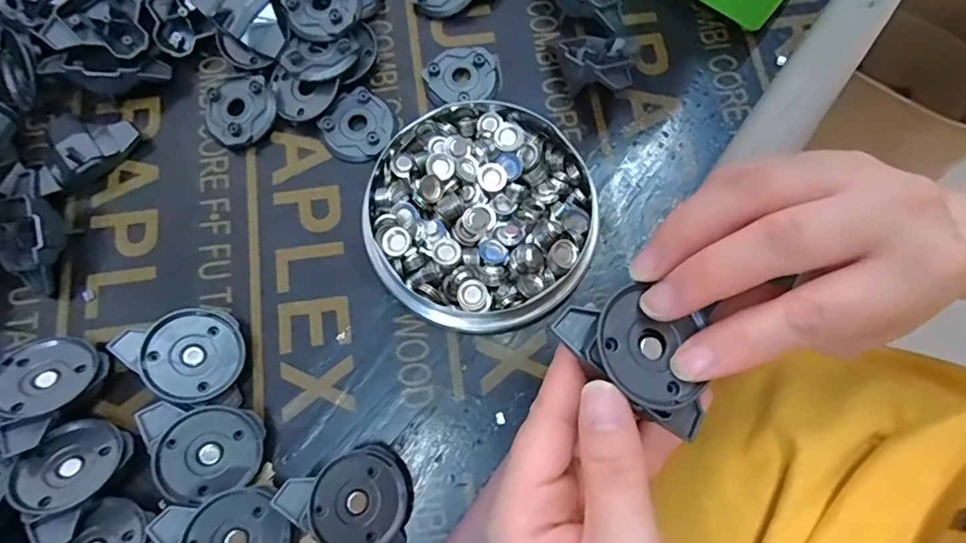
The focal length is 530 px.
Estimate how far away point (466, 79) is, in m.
0.298
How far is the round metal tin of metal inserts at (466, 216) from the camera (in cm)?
27.2
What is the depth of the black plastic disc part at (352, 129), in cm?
29.3
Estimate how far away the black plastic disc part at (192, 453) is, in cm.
23.5
